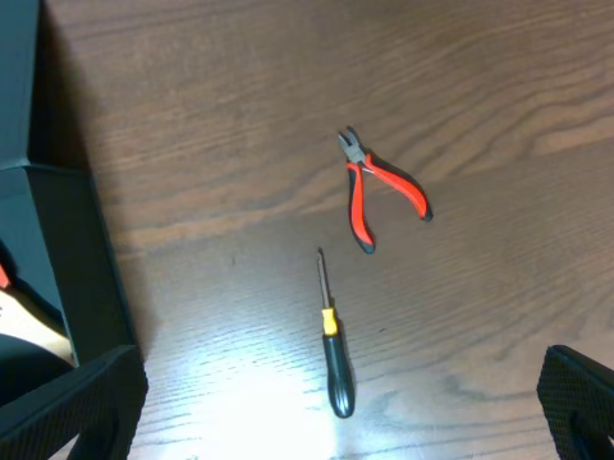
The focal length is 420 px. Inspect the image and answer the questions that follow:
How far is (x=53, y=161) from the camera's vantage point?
383 mm

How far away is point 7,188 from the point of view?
0.350 metres

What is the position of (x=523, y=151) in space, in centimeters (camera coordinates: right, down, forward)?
(20.0, -7.3, 36.6)

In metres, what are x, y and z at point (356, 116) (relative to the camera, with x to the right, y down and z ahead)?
(0.045, -0.102, 0.371)

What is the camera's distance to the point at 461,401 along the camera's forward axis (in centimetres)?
38.0

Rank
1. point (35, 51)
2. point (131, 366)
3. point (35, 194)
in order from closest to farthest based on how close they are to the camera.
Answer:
point (131, 366), point (35, 194), point (35, 51)

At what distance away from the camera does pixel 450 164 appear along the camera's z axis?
0.369 meters

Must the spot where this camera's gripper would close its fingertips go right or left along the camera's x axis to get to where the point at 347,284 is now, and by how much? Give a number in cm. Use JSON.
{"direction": "right", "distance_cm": 3.0}

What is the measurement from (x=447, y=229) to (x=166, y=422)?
312mm

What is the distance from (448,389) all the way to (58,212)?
0.362 metres

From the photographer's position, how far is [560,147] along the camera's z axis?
365 mm

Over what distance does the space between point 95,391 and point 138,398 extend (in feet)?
0.067

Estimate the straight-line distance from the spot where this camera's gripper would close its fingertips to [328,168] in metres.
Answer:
0.294

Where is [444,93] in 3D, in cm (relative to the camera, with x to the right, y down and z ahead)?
(12.5, -12.4, 36.7)

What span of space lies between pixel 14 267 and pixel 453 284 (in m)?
0.392

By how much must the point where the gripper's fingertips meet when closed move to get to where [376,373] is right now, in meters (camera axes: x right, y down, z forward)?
(0.058, 0.099, 0.287)

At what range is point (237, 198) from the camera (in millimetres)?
378

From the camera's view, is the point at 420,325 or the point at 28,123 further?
the point at 420,325

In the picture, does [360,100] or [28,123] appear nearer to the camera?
[28,123]

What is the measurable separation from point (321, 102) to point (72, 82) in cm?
22.0

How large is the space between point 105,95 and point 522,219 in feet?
1.287

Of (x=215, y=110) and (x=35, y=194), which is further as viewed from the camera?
(x=215, y=110)

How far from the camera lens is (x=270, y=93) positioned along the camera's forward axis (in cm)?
37.3

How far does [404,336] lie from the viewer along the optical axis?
1.242 feet

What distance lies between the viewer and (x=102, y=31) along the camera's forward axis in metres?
0.376

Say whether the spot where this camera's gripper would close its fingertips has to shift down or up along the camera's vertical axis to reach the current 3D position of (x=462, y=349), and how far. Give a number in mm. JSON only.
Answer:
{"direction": "down", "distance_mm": 77}

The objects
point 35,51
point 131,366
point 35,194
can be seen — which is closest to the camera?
point 131,366
